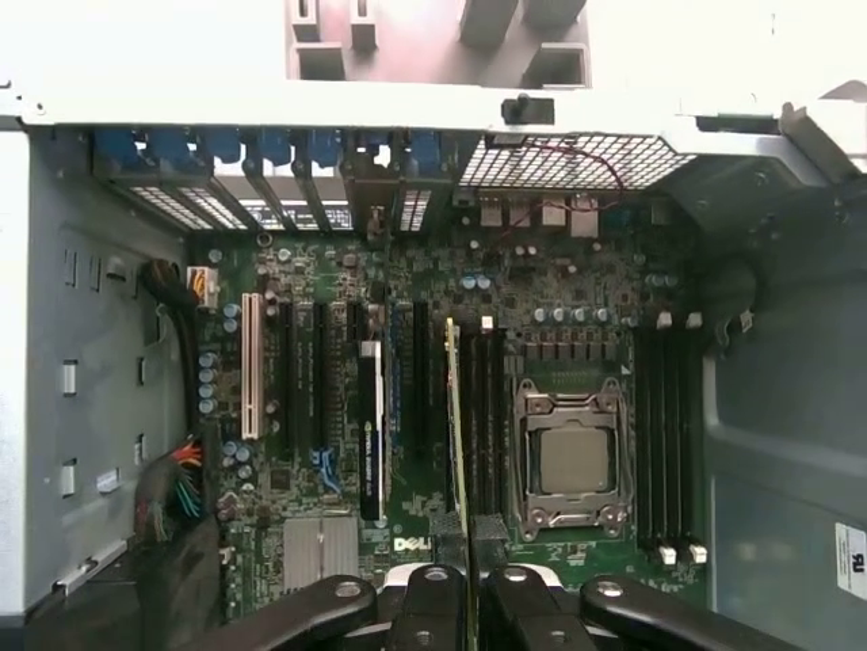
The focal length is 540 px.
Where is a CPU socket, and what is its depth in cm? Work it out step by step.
Position in the image: (573, 468)
Opposite edges: (571, 395), (573, 527)
Apparent size = sqrt((573 - 571)^2 + (527 - 395)^2) = 132 px
Physical size: about 8.3 cm
Depth = focal length * physical size / apparent size = 540 * 8.3 / 132 = 34.0 cm
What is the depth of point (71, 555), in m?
0.205
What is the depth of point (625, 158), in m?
0.261
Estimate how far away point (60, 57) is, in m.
0.340
